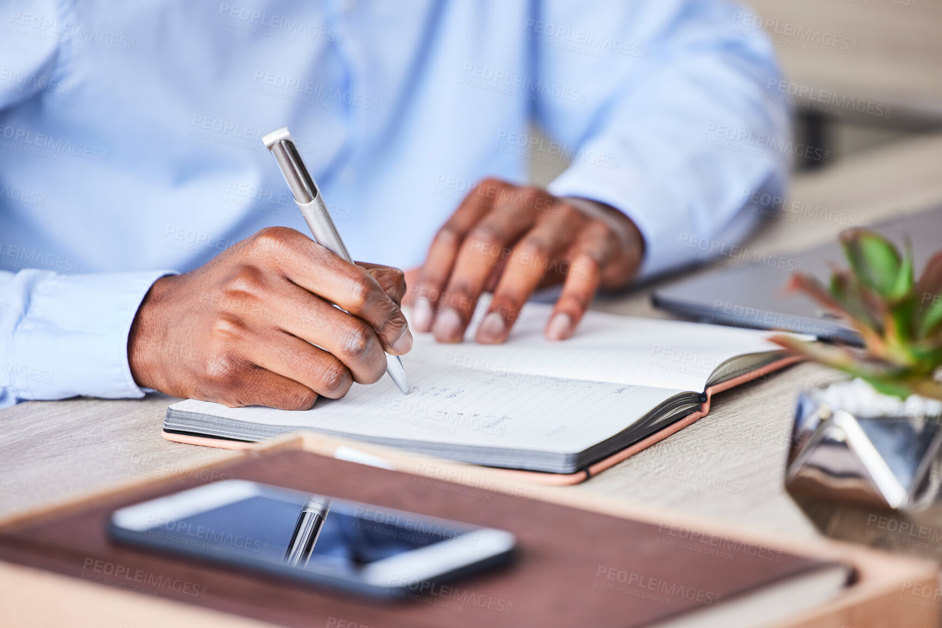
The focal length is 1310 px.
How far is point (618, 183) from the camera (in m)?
0.849
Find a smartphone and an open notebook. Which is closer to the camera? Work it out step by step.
Smartphone: at (337, 542), depth ≈ 43.4 cm
Open notebook: at (522, 392), depth ≈ 58.7 cm
Comparison: 43.4 < 58.7
Closer: smartphone
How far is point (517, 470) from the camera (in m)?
0.515
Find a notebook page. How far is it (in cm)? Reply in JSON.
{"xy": [466, 410], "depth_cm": 56.5}
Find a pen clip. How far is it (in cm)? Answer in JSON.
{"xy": [291, 165], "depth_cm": 57.0}
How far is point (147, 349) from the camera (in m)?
0.619
